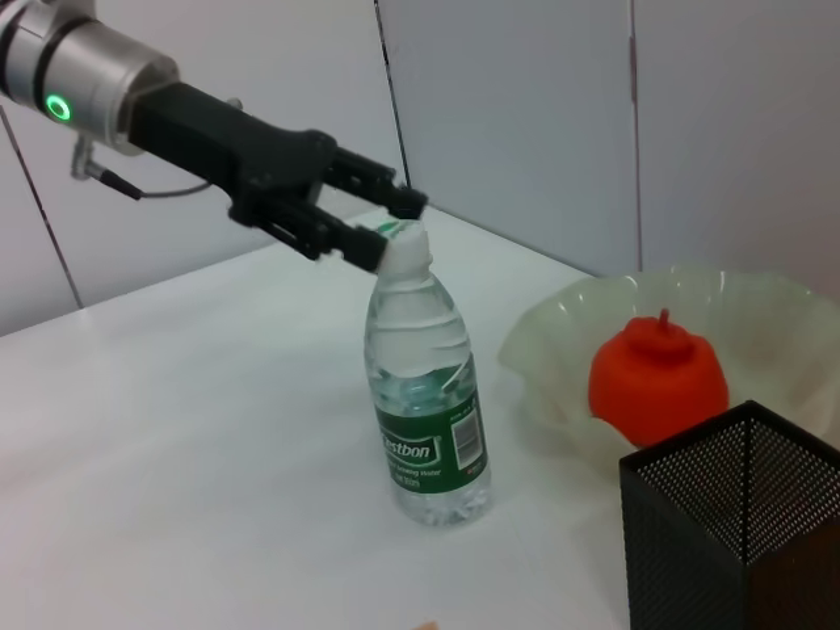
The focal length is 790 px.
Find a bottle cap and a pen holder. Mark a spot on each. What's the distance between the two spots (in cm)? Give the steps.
Bottle cap: at (410, 252), depth: about 39.8 cm
Pen holder: at (730, 504), depth: about 36.4 cm
Offset in the image plane: about 18.8 cm
Depth offset = 39.8 - 36.4 = 3.4 cm
Total distance = sqrt(offset in the image plane^2 + depth offset^2) = sqrt(18.8^2 + 3.4^2) = 19.1 cm
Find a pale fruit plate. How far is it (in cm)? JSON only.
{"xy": [771, 331], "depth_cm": 53.5}
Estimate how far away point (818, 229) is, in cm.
50.0
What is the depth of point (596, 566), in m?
0.422
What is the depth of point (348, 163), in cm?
43.2
